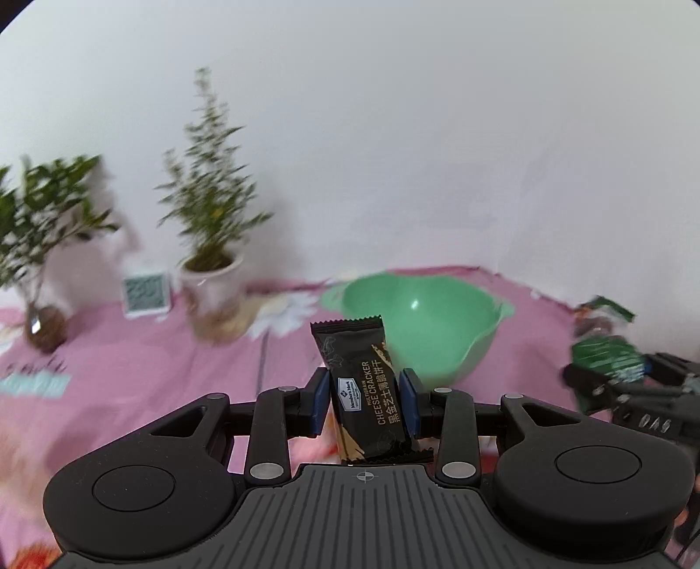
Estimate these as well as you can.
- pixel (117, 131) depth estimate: 0.37 m
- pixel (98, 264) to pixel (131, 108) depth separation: 0.10 m
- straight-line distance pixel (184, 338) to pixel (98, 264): 0.26 m
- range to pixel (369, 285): 0.45 m
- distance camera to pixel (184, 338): 0.45 m
